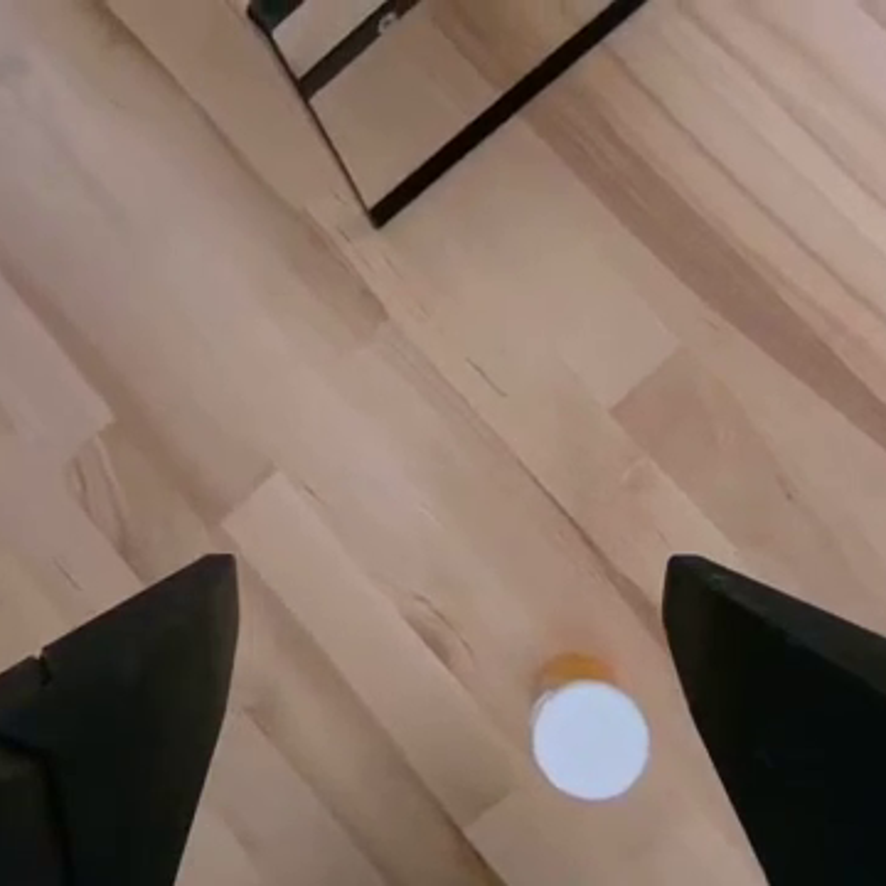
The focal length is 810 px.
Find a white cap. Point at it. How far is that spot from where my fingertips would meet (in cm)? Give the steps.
Where the fingertips would meet: at (463, 585), depth: about 10.9 cm
White cap: at (591, 727), depth: about 31.0 cm
Ahead = object depth - fingertip depth = 31.0 - 10.9 = 20.1 cm
Right of the fingertips: about 6.9 cm
Down from the fingertips: about 8.9 cm
Total distance = sqrt(ahead^2 + right^2 + down^2) = sqrt(20.1^2 + 6.9^2 + 8.9^2) = 23.0 cm
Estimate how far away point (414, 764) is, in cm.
38.7
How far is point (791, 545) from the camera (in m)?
0.364
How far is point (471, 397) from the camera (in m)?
0.389
